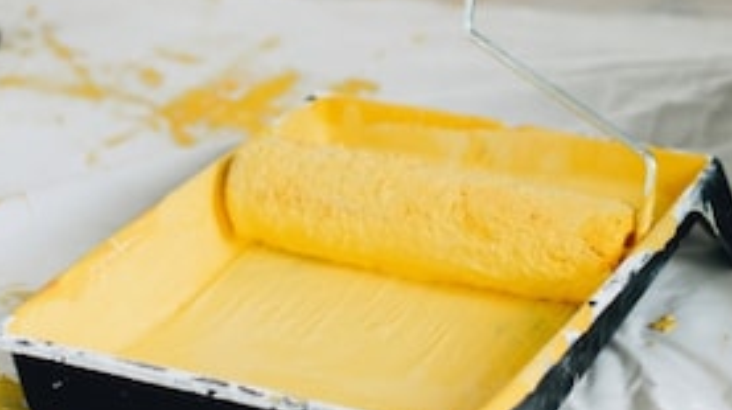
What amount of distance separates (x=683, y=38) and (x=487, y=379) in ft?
1.95

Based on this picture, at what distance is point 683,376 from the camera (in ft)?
2.98

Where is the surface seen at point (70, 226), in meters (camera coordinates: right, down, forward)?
(-0.23, 0.02, 1.15)

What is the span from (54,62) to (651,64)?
0.57 m

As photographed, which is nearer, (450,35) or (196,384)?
(196,384)

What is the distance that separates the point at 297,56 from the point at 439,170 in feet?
1.45

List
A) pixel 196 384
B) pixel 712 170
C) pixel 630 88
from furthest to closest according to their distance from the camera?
pixel 630 88, pixel 712 170, pixel 196 384

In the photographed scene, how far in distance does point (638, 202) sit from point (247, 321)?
0.28 meters

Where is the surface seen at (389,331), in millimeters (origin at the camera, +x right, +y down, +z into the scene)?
(16, 81, 935)

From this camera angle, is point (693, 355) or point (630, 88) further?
point (630, 88)

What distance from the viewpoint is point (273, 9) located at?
1.49 meters

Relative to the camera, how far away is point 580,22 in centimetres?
141

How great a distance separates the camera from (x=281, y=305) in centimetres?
97

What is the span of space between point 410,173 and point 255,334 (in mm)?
147

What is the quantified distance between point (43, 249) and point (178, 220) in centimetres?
18

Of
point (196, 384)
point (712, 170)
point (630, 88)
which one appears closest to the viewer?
point (196, 384)

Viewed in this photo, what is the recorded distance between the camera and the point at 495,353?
90cm

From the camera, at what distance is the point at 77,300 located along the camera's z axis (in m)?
0.91

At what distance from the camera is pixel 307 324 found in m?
0.95

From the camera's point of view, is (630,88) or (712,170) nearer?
(712,170)

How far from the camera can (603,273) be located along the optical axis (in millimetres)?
905

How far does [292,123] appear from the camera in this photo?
3.57 feet

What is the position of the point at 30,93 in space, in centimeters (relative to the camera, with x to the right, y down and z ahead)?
(-31, -10, 136)
